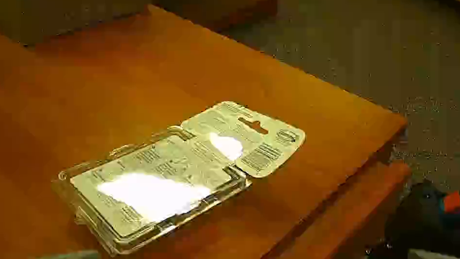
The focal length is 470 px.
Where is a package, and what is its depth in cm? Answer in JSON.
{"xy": [142, 190], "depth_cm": 31.5}
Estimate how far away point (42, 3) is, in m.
0.53
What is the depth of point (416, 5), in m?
2.76
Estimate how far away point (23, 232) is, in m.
0.31
